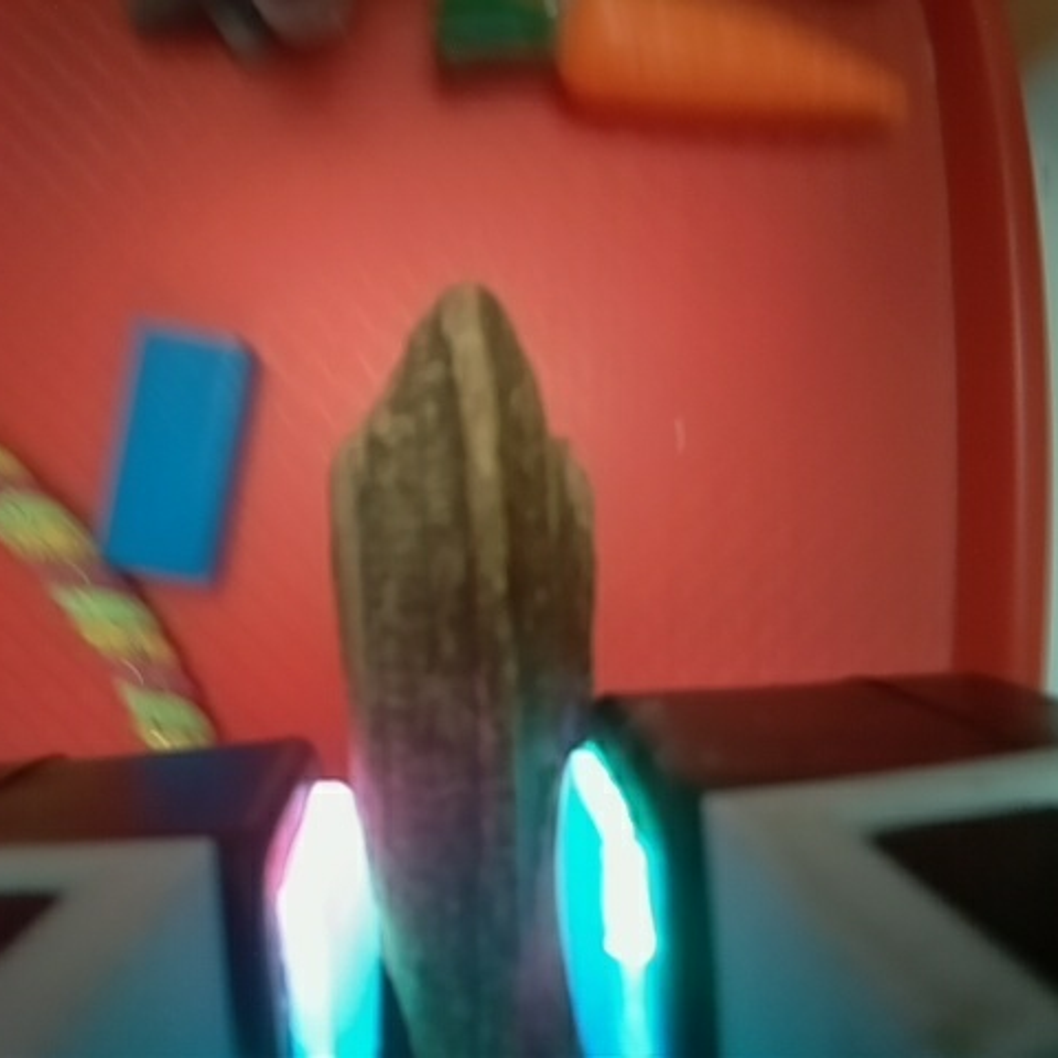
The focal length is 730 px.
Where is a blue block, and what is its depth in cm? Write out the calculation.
Pixel: (192, 391)
Edge pixels: (157, 574), (200, 335)
Size in pixels = √((200 − 157)² + (574 − 335)²) = 243 px
Real size ≈ 6.2 cm
Distance = focal length × real size ÷ size in pixels = 730 × 6.2 ÷ 243 = 18.6 cm
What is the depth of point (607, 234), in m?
0.20
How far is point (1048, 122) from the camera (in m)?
0.20
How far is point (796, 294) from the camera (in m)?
0.20
